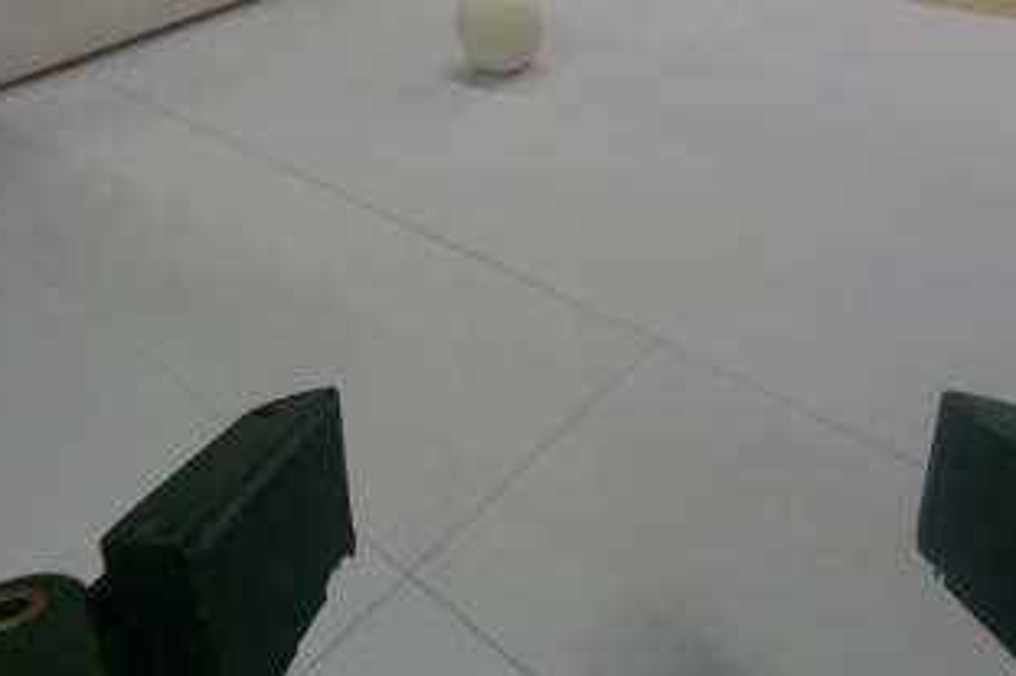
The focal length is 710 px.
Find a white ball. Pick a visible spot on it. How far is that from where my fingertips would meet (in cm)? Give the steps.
Where the fingertips would meet: pixel (623, 432), depth ~ 11.2 cm
White ball: pixel (494, 44), depth ~ 31.6 cm
Forward = object depth - fingertip depth = 31.6 - 11.2 = 20.4 cm
Right of the fingertips ~ -4.1 cm
Down from the fingertips ~ -16.1 cm
Total distance = sqrt(forward**2 + right**2 + down**2) = sqrt(20.4**2 + (-4.1)**2 + (-16.1)**2) = 26.3 cm
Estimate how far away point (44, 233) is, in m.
0.258
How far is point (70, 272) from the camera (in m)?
0.241
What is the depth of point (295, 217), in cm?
25.8
